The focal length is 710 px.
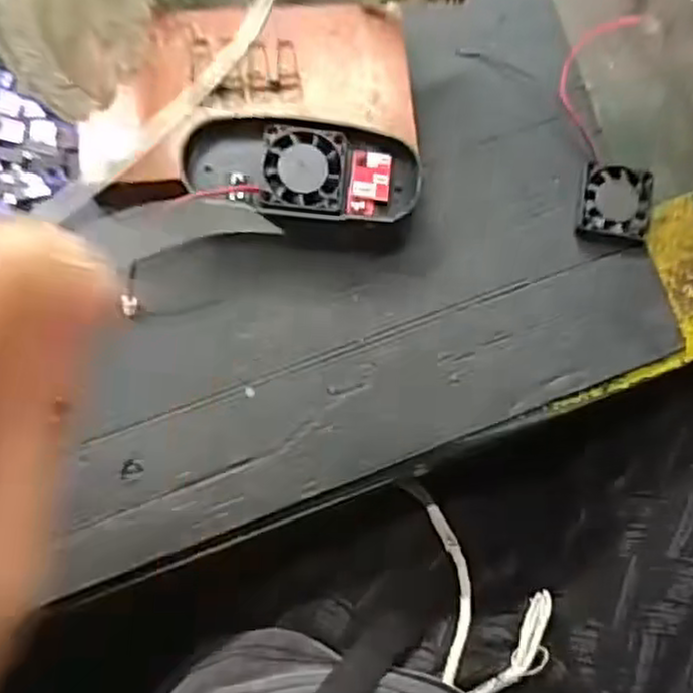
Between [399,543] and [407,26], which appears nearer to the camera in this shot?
[407,26]

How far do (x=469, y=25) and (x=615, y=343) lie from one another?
0.652ft

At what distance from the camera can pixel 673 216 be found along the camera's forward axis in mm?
395

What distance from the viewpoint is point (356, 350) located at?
14.92 inches

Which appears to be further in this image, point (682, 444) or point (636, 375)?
point (682, 444)

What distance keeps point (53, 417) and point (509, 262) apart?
0.289 metres

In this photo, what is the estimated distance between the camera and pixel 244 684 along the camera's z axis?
402mm

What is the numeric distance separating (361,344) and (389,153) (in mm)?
98

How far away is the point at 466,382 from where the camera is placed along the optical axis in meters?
0.375

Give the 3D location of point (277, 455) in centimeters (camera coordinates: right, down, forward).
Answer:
(-3.5, 5.7, 36.6)

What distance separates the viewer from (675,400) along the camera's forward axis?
1.382ft

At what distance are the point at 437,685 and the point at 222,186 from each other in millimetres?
301

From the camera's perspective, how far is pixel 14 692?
1.356 feet

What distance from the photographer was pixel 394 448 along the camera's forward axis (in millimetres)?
367

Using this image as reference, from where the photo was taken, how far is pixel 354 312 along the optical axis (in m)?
0.382

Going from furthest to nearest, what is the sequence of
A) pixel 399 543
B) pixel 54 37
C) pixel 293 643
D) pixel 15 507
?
pixel 399 543, pixel 293 643, pixel 54 37, pixel 15 507

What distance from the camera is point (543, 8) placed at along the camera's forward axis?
0.417 meters

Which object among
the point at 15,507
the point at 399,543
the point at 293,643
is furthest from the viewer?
the point at 399,543

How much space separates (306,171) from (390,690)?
0.935 ft

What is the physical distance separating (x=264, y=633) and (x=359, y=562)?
0.075m

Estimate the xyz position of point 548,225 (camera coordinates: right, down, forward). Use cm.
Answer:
(11.2, -6.6, 39.0)

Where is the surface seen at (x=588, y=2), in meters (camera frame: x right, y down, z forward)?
(0.142, -0.199, 0.420)

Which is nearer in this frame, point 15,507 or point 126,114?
point 15,507
